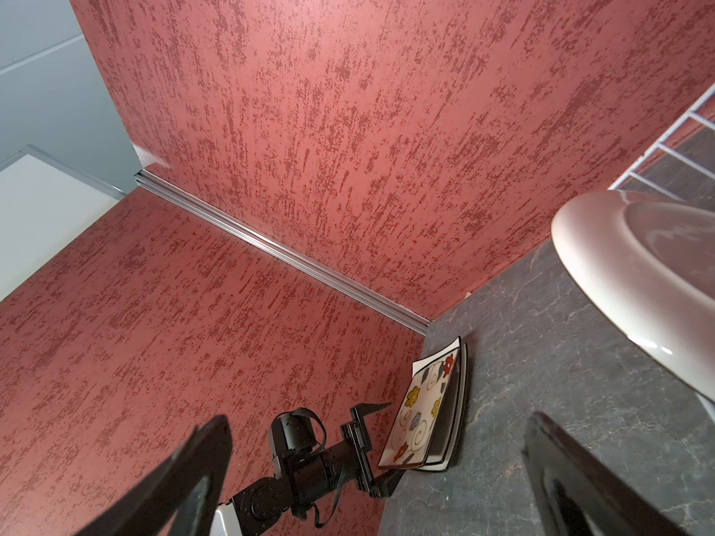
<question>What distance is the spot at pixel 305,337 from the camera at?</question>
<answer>About 33.3 in.</answer>
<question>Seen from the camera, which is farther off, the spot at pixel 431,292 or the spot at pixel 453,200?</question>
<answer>Farther: the spot at pixel 431,292</answer>
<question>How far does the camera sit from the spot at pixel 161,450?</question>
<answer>Somewhere near 26.0 in.</answer>
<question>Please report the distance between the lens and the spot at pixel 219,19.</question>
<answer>About 18.6 in from the camera.</answer>
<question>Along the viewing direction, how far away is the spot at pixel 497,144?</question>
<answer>Approximately 17.9 in.</answer>
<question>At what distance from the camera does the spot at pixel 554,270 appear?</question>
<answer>Estimated at 18.5 in.</answer>
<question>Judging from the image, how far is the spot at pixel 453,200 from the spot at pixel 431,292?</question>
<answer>My estimate is 12.5 in.</answer>
